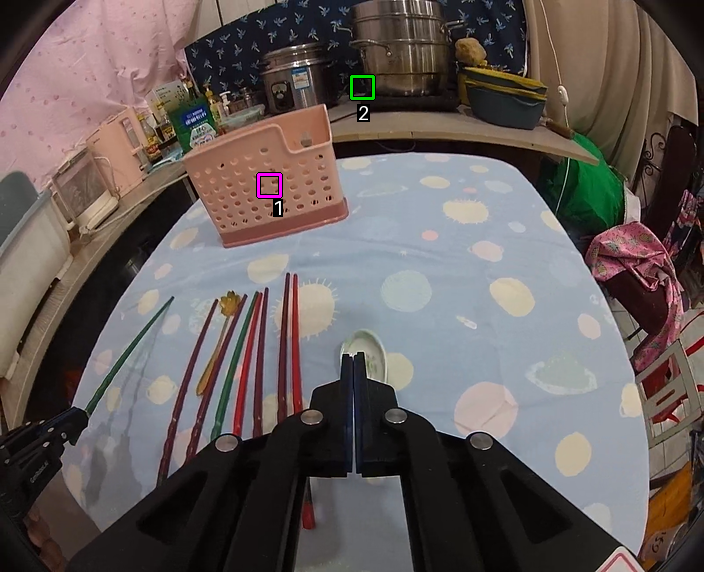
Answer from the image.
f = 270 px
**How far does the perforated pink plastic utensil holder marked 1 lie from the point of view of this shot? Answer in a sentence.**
That's 296 mm.

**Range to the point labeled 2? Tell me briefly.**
About 899 mm from the camera.

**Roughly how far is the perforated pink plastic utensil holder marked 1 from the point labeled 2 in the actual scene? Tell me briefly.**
roughly 965 mm

